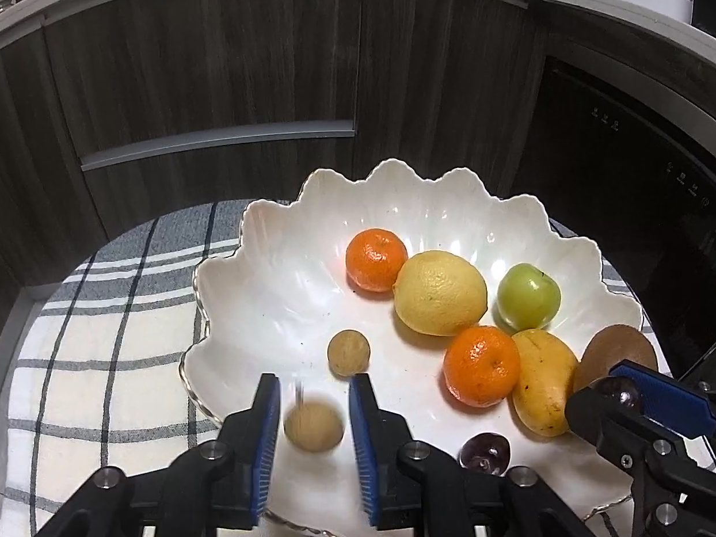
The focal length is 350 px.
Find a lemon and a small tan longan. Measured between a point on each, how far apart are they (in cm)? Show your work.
Lemon: pixel (440, 293), depth: about 19.8 cm
Small tan longan: pixel (349, 354), depth: about 20.1 cm
Gap across the image: about 6.4 cm
Depth gap = 20.1 - 19.8 = 0.3 cm
Total distance = sqrt(gap across the image^2 + depth gap^2) = sqrt(6.4^2 + 0.3^2) = 6.4 cm
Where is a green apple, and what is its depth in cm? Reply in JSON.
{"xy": [527, 296], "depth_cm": 20.5}
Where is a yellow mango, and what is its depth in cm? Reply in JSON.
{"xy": [543, 384], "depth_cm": 16.8}
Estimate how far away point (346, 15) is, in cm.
48.1
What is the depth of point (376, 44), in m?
0.528
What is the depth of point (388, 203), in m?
0.273
